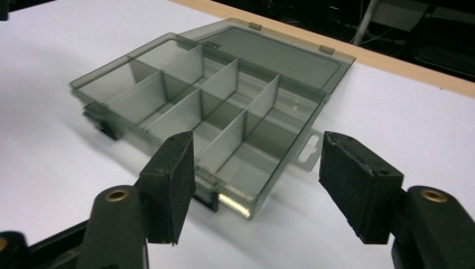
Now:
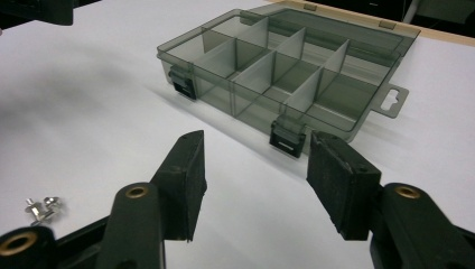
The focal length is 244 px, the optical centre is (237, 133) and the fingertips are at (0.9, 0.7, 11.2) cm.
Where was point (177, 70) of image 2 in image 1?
[91, 110]
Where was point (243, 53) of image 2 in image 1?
[171, 86]
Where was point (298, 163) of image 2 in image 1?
[216, 216]
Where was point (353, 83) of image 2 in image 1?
[277, 127]
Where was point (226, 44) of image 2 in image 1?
[151, 78]
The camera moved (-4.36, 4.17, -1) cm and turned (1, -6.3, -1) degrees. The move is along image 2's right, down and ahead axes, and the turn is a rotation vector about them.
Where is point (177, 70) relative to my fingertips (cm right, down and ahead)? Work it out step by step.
In image 1: (91, 110)
Lens distortion: small
Without the rotation = (91, 110) rotated by (-1, 6.3, 1) degrees = (126, 113)
Parallax in x = 126 - 177 = -51 px
Pixels from centre = 126 - 237 = -111 px
Depth = (focal length * move right - pixels from centre * move ahead) / parallax = (244 * (-4.36) - (-111) * (-1)) / (-51) = (-1063.84 - 111) / (-51) = -1174.84 / (-51) = 23.0 cm
Right of the camera = (x - centre x) * depth / focal length = (177 - 237) * 23.0 / 244 = -5.7 cm
Down from the camera = (y - centre y) * depth / focal length = (70 - 133) * 23.0 / 244 = -5.9 cm
Offset = (right, down, depth) - fingertips = (-5.7, -5.9, 23.0) - (0.9, 0.7, 11.2) = (-6.6, -6.6, 11.8) cm
Between the fingers? no
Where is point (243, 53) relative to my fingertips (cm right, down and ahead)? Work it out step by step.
In image 1: (171, 86)
Lens distortion: small
Without the rotation = (171, 86) rotated by (-1, 6.3, 1) degrees = (200, 91)
Parallax in x = 200 - 243 = -43 px
Pixels from centre = 200 - 237 = -37 px
Depth = (focal length * move right - pixels from centre * move ahead) / parallax = (244 * (-4.36) - (-37) * (-1)) / (-43) = (-1063.84 - 37) / (-43) = -1100.84 / (-43) = 25.6 cm
Right of the camera = (x - centre x) * depth / focal length = (243 - 237) * 25.6 / 244 = 0.6 cm
Down from the camera = (y - centre y) * depth / focal length = (53 - 133) * 25.6 / 244 = -8.4 cm
Offset = (right, down, depth) - fingertips = (0.6, -8.4, 25.6) - (0.9, 0.7, 11.2) = (-0.3, -9.1, 14.4) cm
Between the fingers? no
